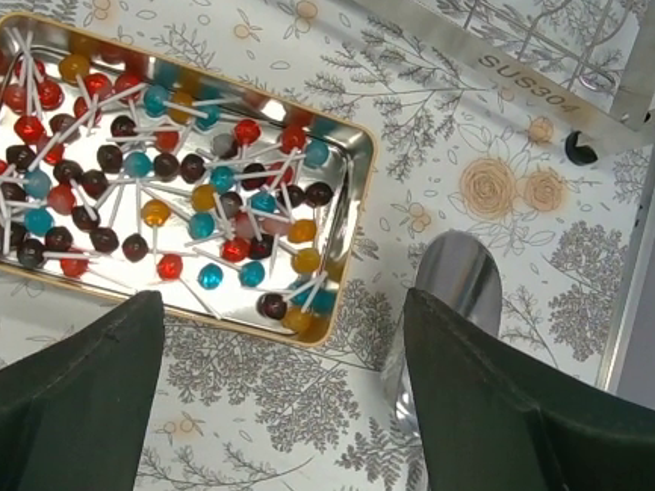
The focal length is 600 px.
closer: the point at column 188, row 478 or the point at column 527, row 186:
the point at column 188, row 478
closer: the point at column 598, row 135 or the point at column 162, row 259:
the point at column 162, row 259
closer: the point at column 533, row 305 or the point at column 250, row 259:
the point at column 250, row 259
